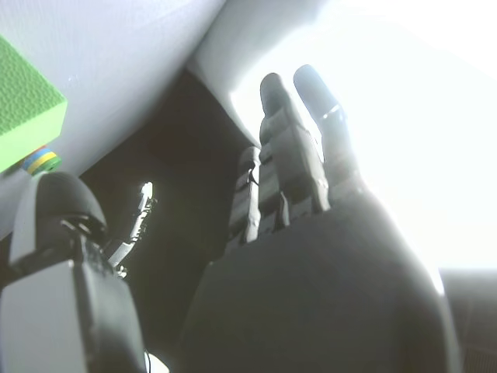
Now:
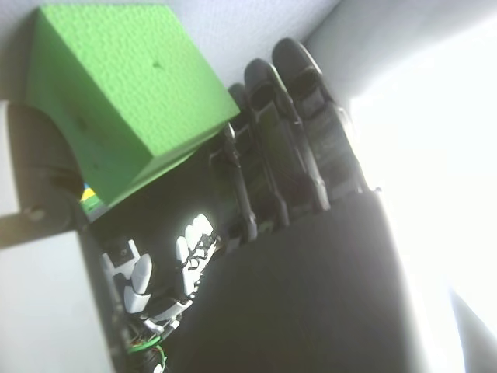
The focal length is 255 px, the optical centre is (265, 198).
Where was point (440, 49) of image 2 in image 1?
[268, 57]
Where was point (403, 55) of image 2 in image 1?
[251, 62]
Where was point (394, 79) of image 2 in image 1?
[250, 77]
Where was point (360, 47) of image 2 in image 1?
[226, 58]
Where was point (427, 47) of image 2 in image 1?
[261, 56]
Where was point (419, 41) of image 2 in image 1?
[257, 53]
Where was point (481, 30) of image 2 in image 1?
[284, 46]
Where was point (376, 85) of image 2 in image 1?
[242, 82]
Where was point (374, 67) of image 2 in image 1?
[238, 71]
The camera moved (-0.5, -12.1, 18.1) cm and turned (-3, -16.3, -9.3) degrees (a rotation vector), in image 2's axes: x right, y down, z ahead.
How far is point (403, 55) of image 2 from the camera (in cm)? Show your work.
Match in image 1: (251, 62)
Lens distortion: small
Corrected for the turn = (251, 62) rotated by (3, 16.3, 9.3) degrees = (350, 44)
Disparity in x = 350 − 403 = -53 px
Pixels from centre = 350 − 265 = 85 px
Depth = (focal length × move right − pixels from centre × move ahead) ÷ disparity = (255 × (-0.5) − 85 × 18.1) ÷ (-53) = (-127.5 − 1538.5) ÷ (-53) = -1666 ÷ (-53) = 31.4 cm
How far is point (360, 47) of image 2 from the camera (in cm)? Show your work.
Match in image 1: (226, 58)
Lens distortion: small
Corrected for the turn = (226, 58) rotated by (3, 16.3, 9.3) degrees = (324, 40)
Disparity in x = 324 − 360 = -36 px
Pixels from centre = 324 − 265 = 59 px
Depth = (focal length × move right − pixels from centre × move ahead) ÷ disparity = (255 × (-0.5) − 59 × 18.1) ÷ (-36) = (-127.5 − 1067.9) ÷ (-36) = -1195.4 ÷ (-36) = 33.2 cm
